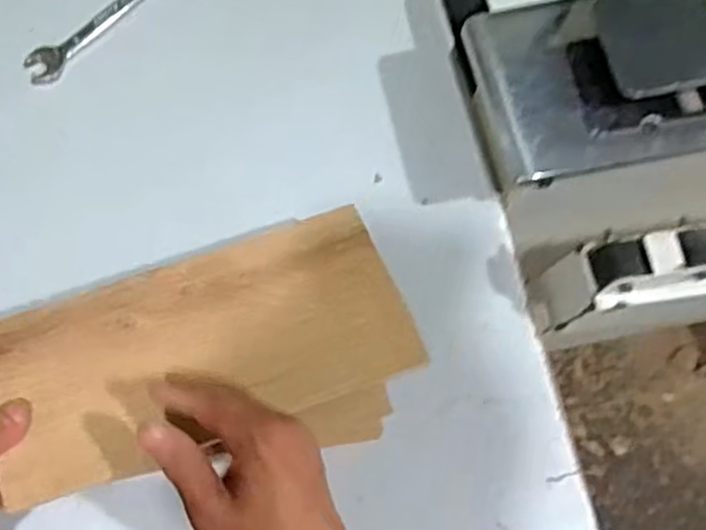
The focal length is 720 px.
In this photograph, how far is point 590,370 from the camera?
1.593 meters

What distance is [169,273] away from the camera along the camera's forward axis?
1.645ft

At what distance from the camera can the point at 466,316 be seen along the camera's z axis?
23.90 inches

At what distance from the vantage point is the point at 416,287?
2.017 ft

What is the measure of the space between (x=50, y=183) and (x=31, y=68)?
0.340 feet

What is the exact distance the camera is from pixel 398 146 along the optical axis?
65.2 cm

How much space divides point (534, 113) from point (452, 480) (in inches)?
11.10

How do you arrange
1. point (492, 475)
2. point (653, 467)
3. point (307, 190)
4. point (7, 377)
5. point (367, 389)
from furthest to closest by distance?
point (653, 467), point (307, 190), point (492, 475), point (367, 389), point (7, 377)

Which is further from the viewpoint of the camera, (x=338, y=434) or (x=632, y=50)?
(x=632, y=50)

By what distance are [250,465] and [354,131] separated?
37.1 cm

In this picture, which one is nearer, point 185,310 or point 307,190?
point 185,310

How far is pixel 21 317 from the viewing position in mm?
465

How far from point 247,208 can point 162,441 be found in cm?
31.1

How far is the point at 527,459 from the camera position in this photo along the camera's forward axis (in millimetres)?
568

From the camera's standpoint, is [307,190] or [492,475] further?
[307,190]

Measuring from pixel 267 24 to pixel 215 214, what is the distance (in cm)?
17.5

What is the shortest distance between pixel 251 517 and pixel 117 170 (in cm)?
40.1

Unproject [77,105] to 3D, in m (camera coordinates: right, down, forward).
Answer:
(-0.252, -0.146, 0.644)

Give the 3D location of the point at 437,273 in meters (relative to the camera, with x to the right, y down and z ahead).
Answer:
(0.061, 0.011, 0.619)

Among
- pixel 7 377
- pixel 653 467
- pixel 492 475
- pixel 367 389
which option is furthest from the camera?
pixel 653 467

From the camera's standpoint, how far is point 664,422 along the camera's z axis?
5.140 ft

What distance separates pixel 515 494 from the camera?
559 mm

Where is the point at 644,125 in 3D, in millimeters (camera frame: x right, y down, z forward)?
(191, -90, 584)
